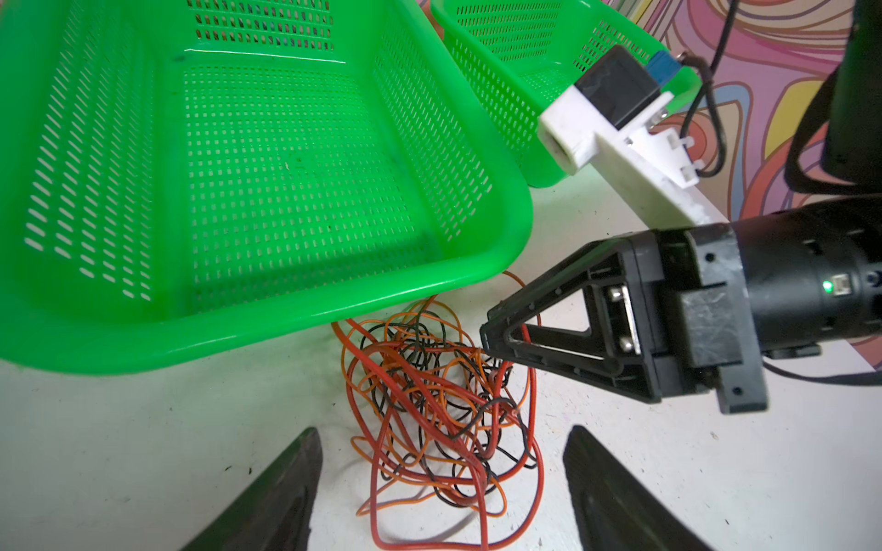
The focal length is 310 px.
- In the direction the gripper is pointing, how far off is the green basket located at x=262, y=175? [inches]
- Something like 8.4 inches.
- how far left-right is the green basket located at x=262, y=175 relative to the hand
[inches]
- Best guess: 6.2 inches to the left.
